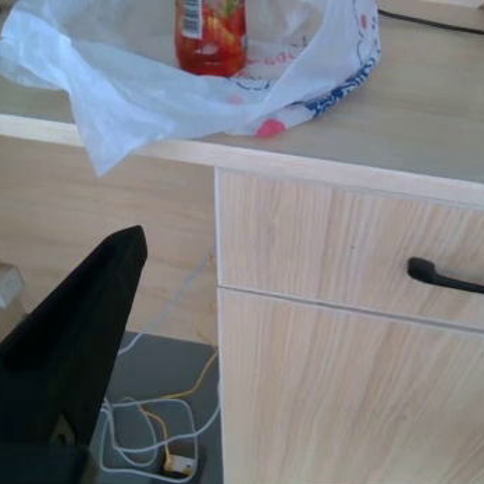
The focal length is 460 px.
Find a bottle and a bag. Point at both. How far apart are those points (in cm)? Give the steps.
Bottle: pixel (210, 20), depth ≈ 37.1 cm
Bag: pixel (89, 47), depth ≈ 25.8 cm
Offset in the image plane ≈ 8.9 cm
Depth offset = 37.1 − 25.8 = 11.3 cm
Distance = √(offset in the image plane² + depth offset²) = √(8.9² + 11.3²) = 14.4 cm
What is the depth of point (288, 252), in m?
0.374
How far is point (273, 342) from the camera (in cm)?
46.2
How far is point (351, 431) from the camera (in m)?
0.561
